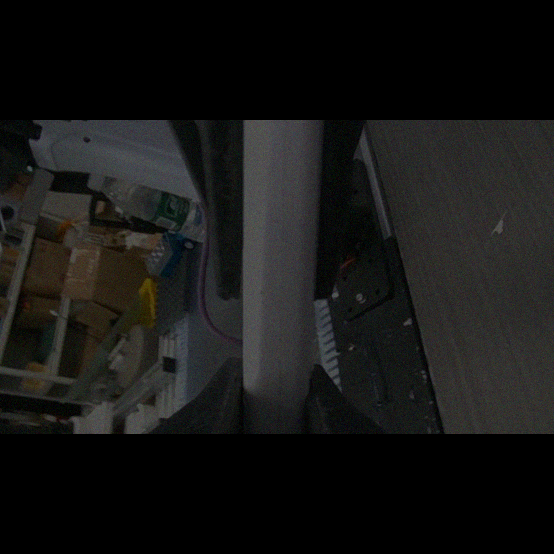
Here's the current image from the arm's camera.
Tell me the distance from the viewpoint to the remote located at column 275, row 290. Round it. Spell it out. Ten centimetres.
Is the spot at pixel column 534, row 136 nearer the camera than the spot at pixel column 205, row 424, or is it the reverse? The spot at pixel column 205, row 424.
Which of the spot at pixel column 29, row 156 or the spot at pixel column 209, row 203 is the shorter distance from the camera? The spot at pixel column 209, row 203.
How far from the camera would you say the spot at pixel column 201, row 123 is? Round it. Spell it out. Eleven centimetres.
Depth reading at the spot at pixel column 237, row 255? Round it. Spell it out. Eleven centimetres.
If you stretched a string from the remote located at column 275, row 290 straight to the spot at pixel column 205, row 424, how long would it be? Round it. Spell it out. Three centimetres.
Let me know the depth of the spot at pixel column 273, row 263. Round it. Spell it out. Ten centimetres.
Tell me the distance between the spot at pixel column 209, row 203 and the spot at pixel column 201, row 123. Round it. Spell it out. Two centimetres.
